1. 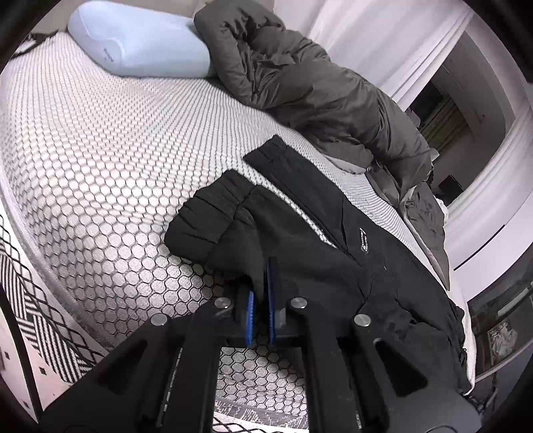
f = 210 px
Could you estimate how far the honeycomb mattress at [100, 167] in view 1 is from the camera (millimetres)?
Roughly 128 millimetres

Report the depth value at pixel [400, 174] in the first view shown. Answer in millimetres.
Roughly 721 millimetres

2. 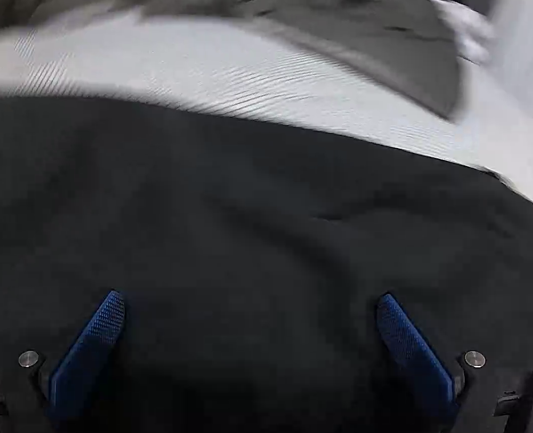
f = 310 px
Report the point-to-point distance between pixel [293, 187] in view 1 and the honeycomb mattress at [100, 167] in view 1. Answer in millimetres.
Roughly 245 millimetres

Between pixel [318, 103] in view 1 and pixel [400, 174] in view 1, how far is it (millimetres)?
Roughly 534 millimetres

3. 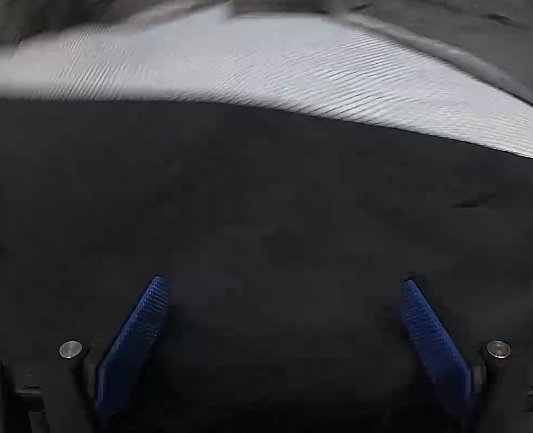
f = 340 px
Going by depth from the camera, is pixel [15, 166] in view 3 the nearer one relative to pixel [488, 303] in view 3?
No

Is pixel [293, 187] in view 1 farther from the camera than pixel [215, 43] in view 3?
No

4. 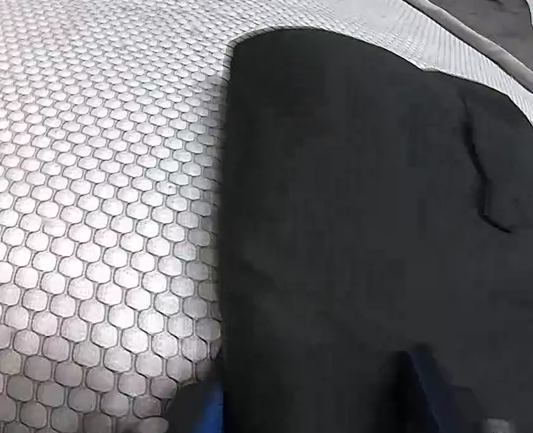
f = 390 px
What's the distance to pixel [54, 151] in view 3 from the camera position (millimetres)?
Roughly 250 millimetres

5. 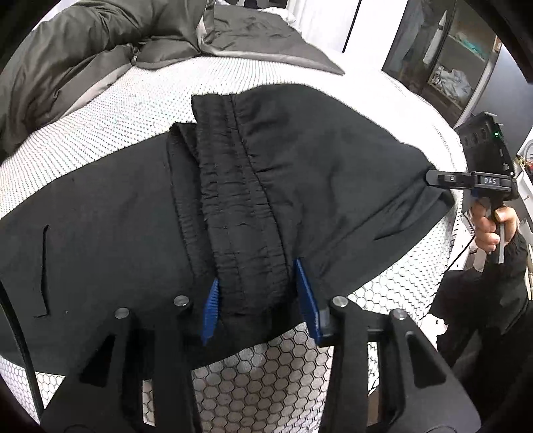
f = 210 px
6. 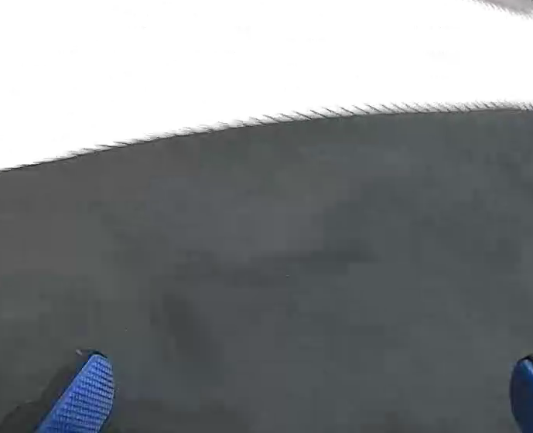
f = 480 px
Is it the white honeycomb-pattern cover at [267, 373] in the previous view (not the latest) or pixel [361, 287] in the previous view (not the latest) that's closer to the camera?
The white honeycomb-pattern cover at [267, 373] in the previous view (not the latest)

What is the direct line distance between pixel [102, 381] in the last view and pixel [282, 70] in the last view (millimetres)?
Roughly 271 millimetres

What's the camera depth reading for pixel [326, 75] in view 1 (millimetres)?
Roughly 452 millimetres

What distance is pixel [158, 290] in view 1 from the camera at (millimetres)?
Roughly 111 millimetres

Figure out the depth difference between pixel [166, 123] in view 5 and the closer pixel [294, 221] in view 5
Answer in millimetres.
Roughly 104 millimetres

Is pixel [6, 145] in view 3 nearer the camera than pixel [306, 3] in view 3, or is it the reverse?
Pixel [6, 145] in view 3

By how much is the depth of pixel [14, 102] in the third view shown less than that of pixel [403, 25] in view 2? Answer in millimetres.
223 millimetres

